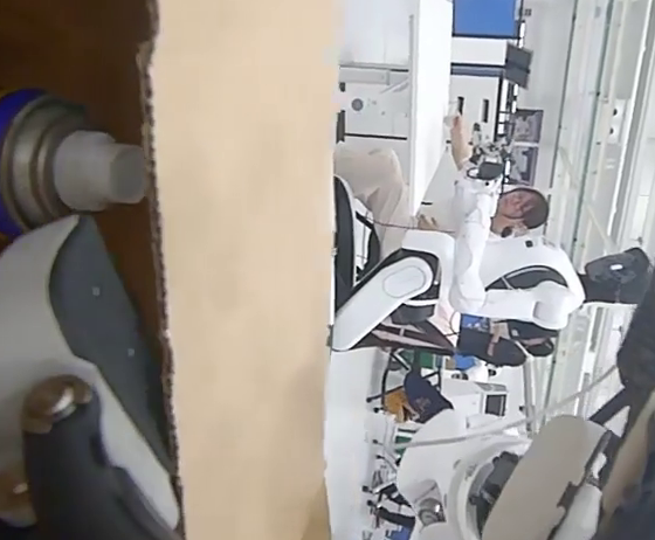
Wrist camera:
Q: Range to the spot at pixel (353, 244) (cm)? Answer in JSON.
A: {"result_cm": 235.9}
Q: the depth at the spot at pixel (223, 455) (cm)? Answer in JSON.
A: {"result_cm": 14.5}
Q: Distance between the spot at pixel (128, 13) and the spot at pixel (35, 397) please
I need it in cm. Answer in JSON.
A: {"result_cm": 14.5}
